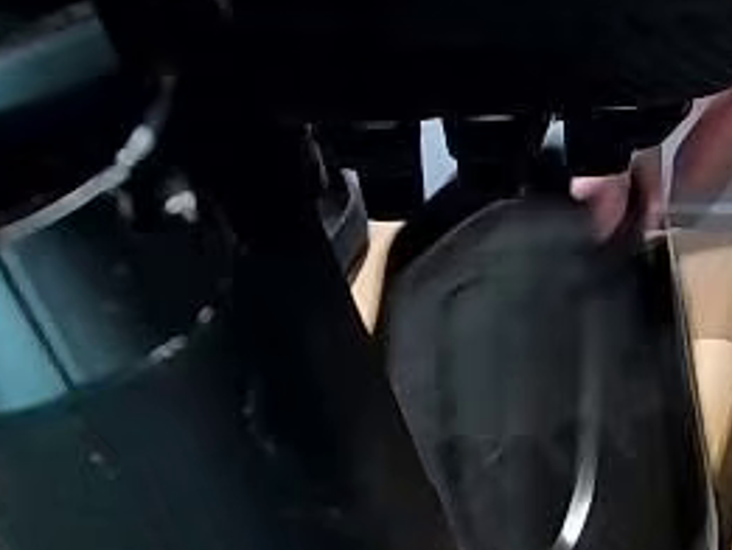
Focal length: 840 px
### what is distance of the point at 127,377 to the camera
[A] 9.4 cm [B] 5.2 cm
[B]

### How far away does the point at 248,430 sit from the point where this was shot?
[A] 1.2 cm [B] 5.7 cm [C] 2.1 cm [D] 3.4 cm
[B]

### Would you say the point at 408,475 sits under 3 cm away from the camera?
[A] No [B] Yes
[A]

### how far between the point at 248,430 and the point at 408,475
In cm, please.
1.8 cm

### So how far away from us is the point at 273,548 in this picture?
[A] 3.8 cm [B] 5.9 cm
[B]

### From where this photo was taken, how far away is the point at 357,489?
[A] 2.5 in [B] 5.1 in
[A]

